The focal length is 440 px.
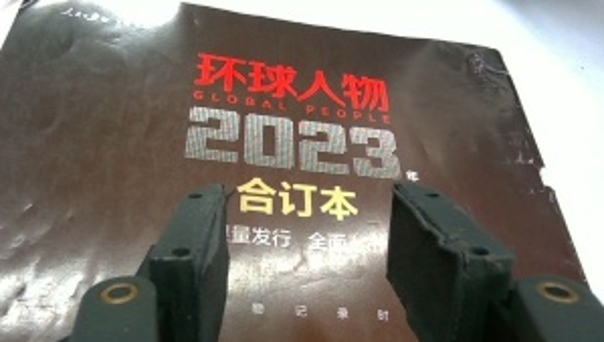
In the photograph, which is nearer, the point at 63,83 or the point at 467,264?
the point at 467,264

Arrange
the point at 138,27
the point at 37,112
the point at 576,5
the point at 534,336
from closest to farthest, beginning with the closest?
the point at 534,336 < the point at 37,112 < the point at 138,27 < the point at 576,5

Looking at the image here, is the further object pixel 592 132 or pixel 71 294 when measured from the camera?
pixel 592 132

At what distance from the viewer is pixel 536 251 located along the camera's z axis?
158 millimetres

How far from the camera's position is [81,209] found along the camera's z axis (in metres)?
0.125

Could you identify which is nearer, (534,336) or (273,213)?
(534,336)

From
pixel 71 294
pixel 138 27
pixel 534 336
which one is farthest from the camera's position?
pixel 138 27

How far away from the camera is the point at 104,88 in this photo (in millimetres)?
150

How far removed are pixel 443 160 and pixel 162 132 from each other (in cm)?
10.4

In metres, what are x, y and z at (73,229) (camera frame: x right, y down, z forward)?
(-0.065, 0.017, 0.121)

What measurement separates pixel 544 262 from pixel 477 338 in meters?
0.100

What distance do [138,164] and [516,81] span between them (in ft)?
0.571

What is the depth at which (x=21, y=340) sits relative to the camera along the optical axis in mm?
103

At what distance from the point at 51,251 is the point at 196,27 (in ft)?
0.343

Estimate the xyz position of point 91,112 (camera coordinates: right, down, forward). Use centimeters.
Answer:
(-7.1, -2.0, 14.3)

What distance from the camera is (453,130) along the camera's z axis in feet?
0.595

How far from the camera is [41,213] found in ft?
0.396

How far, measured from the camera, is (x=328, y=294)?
13.0 cm

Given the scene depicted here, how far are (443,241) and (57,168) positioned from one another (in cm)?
11.3

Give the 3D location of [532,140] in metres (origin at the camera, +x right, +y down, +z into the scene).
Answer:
(0.097, -0.013, 0.191)

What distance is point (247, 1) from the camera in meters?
0.196

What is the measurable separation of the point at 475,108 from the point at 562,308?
5.60 inches

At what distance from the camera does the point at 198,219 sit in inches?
3.27
